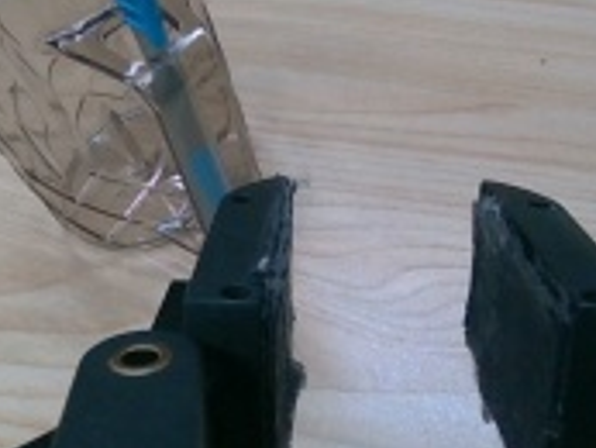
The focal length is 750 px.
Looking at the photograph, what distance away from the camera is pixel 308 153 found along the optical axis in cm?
25.3

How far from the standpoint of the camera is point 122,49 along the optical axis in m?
0.176

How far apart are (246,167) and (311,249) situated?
0.042 meters

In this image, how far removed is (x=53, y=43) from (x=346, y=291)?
0.102 m

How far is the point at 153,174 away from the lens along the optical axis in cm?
21.2

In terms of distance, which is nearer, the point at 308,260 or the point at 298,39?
the point at 308,260

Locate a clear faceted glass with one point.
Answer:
[46,46]

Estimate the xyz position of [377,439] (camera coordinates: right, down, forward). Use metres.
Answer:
(0.020, 0.054, 0.188)

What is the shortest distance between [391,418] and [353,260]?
5.1 cm

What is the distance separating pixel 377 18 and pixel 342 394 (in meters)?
0.155

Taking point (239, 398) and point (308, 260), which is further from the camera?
point (308, 260)

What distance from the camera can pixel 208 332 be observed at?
7.6 cm

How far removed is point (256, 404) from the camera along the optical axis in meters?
0.078

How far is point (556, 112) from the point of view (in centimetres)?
24.0

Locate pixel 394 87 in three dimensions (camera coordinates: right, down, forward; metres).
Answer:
(0.034, -0.048, 0.262)

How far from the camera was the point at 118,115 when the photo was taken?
190 mm

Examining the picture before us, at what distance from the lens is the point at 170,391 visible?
6.7 cm

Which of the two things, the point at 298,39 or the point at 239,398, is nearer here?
the point at 239,398
